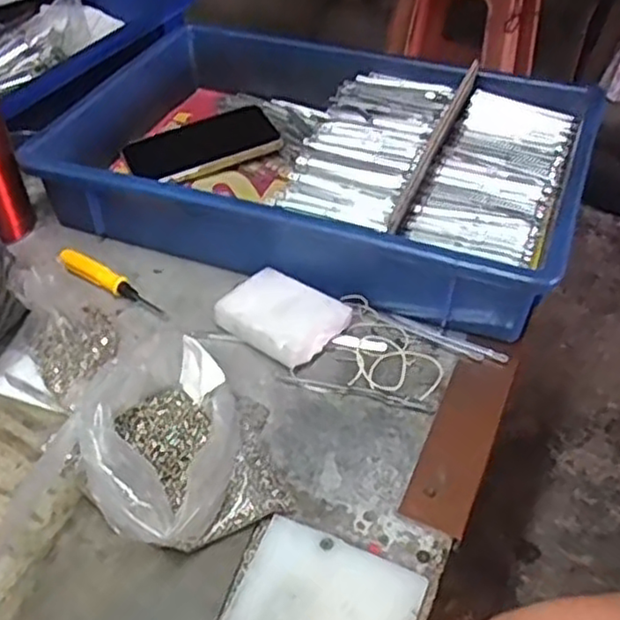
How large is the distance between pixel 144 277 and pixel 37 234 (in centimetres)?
11.8

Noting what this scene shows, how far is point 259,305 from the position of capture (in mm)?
509

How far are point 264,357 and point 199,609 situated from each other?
18.3cm

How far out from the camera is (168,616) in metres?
0.363

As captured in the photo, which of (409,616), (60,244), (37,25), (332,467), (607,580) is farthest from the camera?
(607,580)

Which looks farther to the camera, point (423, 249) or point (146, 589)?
point (423, 249)

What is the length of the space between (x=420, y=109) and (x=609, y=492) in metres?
0.778

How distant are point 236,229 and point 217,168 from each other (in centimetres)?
15.2

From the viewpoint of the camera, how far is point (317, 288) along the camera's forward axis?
1.764 feet

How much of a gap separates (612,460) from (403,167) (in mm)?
812

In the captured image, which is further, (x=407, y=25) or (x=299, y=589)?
(x=407, y=25)

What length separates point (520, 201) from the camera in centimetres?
54.3

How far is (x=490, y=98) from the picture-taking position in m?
0.645

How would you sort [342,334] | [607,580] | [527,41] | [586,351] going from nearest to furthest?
[342,334] → [607,580] → [586,351] → [527,41]

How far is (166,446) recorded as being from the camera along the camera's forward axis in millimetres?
431

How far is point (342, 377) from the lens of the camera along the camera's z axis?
1.603 feet

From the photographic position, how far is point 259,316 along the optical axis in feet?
1.638

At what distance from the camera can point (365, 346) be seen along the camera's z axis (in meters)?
0.503

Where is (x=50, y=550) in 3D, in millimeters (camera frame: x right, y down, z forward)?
(-149, 138, 392)

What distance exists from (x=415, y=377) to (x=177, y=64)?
17.12 inches

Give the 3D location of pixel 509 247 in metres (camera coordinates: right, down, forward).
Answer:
(0.142, -0.045, 0.503)

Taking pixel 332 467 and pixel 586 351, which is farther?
pixel 586 351

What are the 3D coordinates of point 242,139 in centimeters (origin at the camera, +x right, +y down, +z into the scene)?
(-6.5, -16.4, 67.6)
